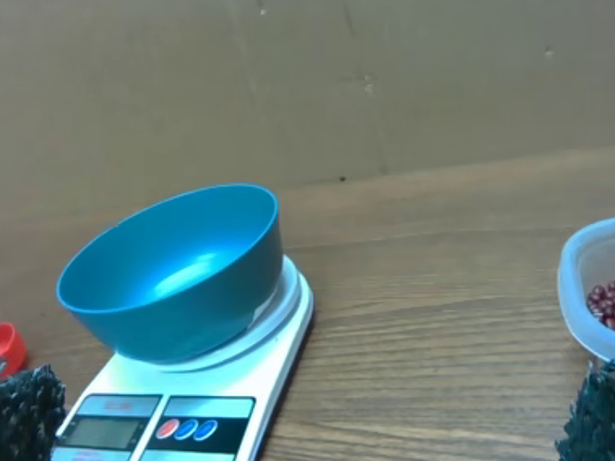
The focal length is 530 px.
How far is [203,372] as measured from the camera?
37.5 cm

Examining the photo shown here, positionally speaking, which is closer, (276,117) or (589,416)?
(589,416)

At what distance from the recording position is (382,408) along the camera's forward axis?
333 mm

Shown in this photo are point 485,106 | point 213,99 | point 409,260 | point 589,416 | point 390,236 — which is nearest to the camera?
point 589,416

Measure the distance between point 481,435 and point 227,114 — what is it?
0.49 m

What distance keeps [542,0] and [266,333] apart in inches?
15.99

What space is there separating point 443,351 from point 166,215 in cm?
25.7

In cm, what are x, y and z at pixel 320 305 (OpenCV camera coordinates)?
(1.1, 6.3, 44.5)

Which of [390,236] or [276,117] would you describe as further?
[276,117]

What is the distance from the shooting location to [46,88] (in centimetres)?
73.1

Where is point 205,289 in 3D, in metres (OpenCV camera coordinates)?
(-0.062, 0.036, 0.326)

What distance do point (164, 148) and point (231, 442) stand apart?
1.620 ft

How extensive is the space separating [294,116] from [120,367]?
0.36 metres

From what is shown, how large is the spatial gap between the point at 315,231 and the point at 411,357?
0.759 feet

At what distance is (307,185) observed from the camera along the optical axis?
0.69 metres

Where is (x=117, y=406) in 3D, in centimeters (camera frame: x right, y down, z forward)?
(-13.1, 12.2, 37.4)

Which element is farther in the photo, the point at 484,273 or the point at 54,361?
the point at 54,361

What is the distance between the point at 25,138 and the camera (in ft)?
2.62

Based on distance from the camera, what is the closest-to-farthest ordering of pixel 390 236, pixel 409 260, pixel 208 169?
pixel 409 260
pixel 390 236
pixel 208 169

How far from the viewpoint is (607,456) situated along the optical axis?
84 mm

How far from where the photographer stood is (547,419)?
0.29 m

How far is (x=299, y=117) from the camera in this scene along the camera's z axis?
637 mm

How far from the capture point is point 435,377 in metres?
0.34
